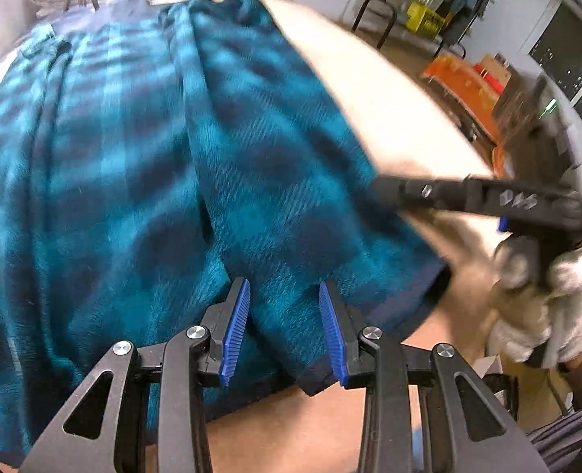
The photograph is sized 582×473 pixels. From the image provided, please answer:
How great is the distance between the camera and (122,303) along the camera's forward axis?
10.0 cm

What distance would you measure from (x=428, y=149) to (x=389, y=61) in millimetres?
1561

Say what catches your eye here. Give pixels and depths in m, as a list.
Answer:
- teal plaid garment (129, 161): 0.128 m

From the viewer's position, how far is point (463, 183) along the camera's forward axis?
116 millimetres

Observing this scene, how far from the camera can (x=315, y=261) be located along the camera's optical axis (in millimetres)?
131

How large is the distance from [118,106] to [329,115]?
0.172 meters

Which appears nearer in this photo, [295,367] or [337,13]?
[295,367]

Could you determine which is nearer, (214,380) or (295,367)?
(214,380)

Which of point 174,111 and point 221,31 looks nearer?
point 174,111

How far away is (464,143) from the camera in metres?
0.317

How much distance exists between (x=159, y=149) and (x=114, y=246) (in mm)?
67

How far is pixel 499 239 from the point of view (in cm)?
23.8

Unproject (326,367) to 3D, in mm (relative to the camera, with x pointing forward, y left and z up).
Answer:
(112, -18, -65)

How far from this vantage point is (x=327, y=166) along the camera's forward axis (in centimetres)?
16.0

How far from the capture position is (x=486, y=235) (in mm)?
230

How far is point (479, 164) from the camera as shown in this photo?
1.017 feet

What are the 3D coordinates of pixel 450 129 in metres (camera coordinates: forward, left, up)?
(0.318, -0.261, 0.169)

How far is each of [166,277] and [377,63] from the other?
45.7 cm
